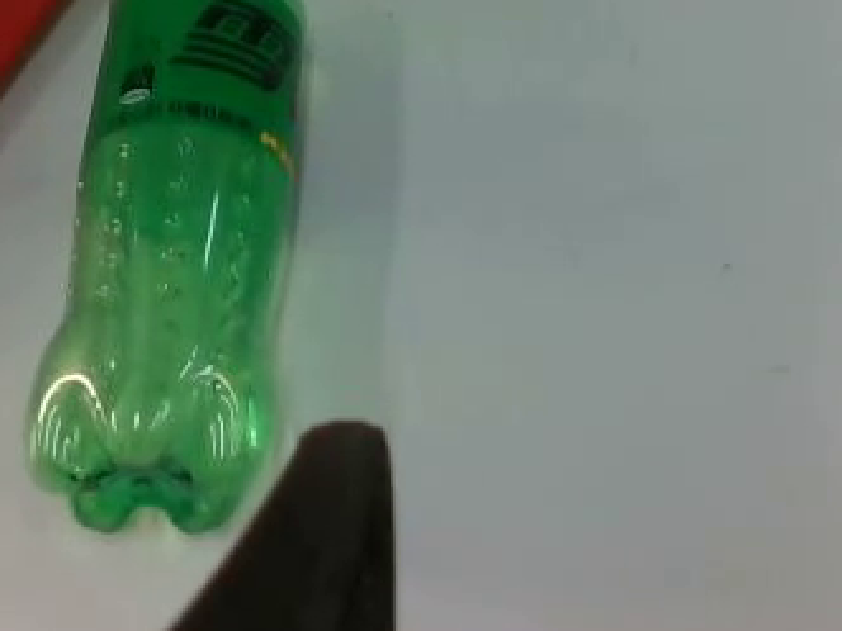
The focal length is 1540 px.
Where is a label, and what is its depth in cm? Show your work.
Position in the image: (204, 46)
Endpoints: (105, 47), (298, 79)
Span in the image = √((298 - 105)² + (79 - 47)²) = 196 px
Physical span ≈ 5.8 cm
Distance = focal length × physical span / span in the image = 1540 × 5.8 / 196 = 45.6 cm
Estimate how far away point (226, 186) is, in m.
0.427
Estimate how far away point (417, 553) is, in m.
0.408
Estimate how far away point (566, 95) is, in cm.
50.7
